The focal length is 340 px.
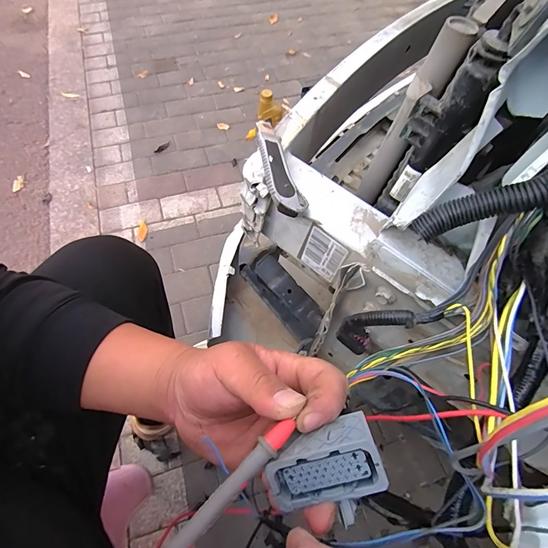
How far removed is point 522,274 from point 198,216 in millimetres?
958

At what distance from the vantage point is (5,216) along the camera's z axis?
3.445 ft

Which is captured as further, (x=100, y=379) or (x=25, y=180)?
(x=25, y=180)

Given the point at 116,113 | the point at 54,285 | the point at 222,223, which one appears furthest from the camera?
the point at 116,113

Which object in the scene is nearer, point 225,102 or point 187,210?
point 187,210

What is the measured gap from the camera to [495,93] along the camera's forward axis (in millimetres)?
240

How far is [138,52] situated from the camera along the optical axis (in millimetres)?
1495

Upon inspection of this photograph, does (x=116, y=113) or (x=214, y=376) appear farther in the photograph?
(x=116, y=113)

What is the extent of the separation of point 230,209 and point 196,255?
0.215m

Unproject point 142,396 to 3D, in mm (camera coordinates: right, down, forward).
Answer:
(-109, 102, 277)

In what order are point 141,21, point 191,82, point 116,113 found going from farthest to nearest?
point 141,21 → point 191,82 → point 116,113

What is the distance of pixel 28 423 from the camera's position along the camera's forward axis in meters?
0.352

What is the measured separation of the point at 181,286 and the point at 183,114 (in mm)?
766

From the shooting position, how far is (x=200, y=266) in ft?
3.328

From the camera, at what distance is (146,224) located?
42.01 inches

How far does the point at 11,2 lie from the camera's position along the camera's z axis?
159.4 cm

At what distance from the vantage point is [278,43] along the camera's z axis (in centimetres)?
156.6

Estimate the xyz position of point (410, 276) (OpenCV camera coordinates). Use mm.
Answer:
(129, 2, 328)

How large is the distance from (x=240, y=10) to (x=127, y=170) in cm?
119.1

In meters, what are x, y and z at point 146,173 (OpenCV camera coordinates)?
(-0.455, -0.359, 1.170)

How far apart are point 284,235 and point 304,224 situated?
4.9 centimetres

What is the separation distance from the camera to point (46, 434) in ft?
1.193

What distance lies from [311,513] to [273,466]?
0.109ft
